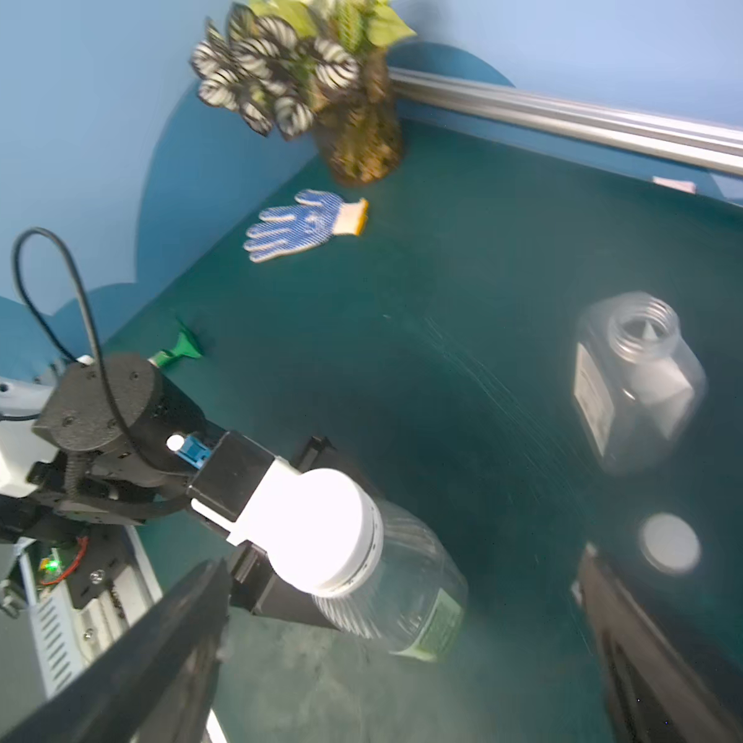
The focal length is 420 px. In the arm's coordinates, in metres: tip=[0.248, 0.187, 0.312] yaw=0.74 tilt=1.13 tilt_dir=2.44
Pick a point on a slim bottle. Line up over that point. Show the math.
Slim bottle: pixel (415, 604)
Spot straight below the gripper: (505, 658)
Offset right in the picture ≈ -0.025 m
Offset up in the picture ≈ 0.009 m
Picture right, in the arm's axes = (cos(yaw), sin(yaw)) = (cos(0.74), sin(0.74)) = (0.738, 0.674)
Picture up, in the arm's axes = (-sin(yaw), cos(yaw)) = (-0.674, 0.738)
Move = offset right × picture right + offset up × picture up = -0.025 × (0.738, 0.674) + 0.009 × (-0.674, 0.738) = (-0.025, -0.010) m
Target = tip + move = (0.248, 0.187) + (-0.025, -0.010) = (0.223, 0.177) m
Length of the move = √((-0.025)² + (-0.010)²) = 0.027 m
Lined up already (within 0.02 m)? 0.027 ≥ 0.02, so no
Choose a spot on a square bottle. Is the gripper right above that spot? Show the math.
Square bottle: pixel (636, 379)
Spot straight below the gripper: (505, 658)
Offset right in the picture ≈ 0.111 m
Offset up in the picture ≈ 0.132 m
Picture right, in the arm's axes = (cos(yaw), sin(yaw)) = (cos(0.74), sin(0.74)) = (0.738, 0.674)
Picture up, in the arm's axes = (-sin(yaw), cos(yaw)) = (-0.674, 0.738)
Move = offset right × picture right + offset up × picture up = 0.111 × (0.738, 0.674) + 0.132 × (-0.674, 0.738) = (-0.007, 0.172) m
Target = tip + move = (0.248, 0.187) + (-0.007, 0.172) = (0.241, 0.359) m
Length of the move = √((-0.007)² + 0.172²) = 0.172 m
Lined up (within 0.02 m)? 0.172 ≥ 0.02, so no
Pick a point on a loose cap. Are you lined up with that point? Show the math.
Loose cap: pixel (670, 543)
Spot straight below the gripper: (505, 658)
Offset right in the picture ≈ 0.138 m
Offset up in the picture ≈ 0.068 m
Picture right, in the arm's axes = (cos(yaw), sin(yaw)) = (cos(0.74), sin(0.74)) = (0.738, 0.674)
Picture up, in the arm's axes = (-sin(yaw), cos(yaw)) = (-0.674, 0.738)
Move = offset right × picture right + offset up × picture up = 0.138 × (0.738, 0.674) + 0.068 × (-0.674, 0.738) = (0.056, 0.143) m
Target = tip + move = (0.248, 0.187) + (0.056, 0.143) = (0.304, 0.330) m
Length of the move = √(0.056² + 0.143²) = 0.154 m
Lined up (within 0.02 m)? 0.154 ≥ 0.02, so no
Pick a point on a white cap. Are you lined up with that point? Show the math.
White cap: pixel (324, 534)
Spot straight below the gripper: (505, 658)
Offset right in the picture ≈ -0.043 m
Offset up in the picture ≈ 0.022 m
Picture right, in the arm's axes = (cos(yaw), sin(yaw)) = (cos(0.74), sin(0.74)) = (0.738, 0.674)
Picture up, in the arm's axes = (-sin(yaw), cos(yaw)) = (-0.674, 0.738)
Move = offset right × picture right + offset up × picture up = -0.043 × (0.738, 0.674) + 0.022 × (-0.674, 0.738) = (-0.047, -0.013) m
Target = tip + move = (0.248, 0.187) + (-0.047, -0.013) = (0.201, 0.174) m
Length of the move = √((-0.047)² + (-0.013)²) = 0.049 m
Lined up (within 0.02 m)? 0.049 ≥ 0.02, so no
